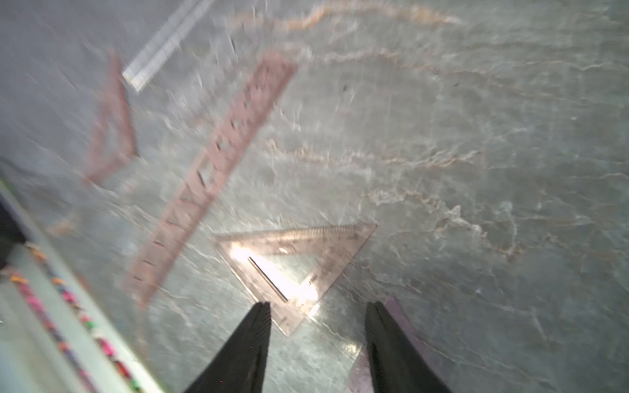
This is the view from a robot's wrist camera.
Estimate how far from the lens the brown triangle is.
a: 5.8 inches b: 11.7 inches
a
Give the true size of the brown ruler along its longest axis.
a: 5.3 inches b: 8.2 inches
b
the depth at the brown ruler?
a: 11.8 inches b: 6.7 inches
b
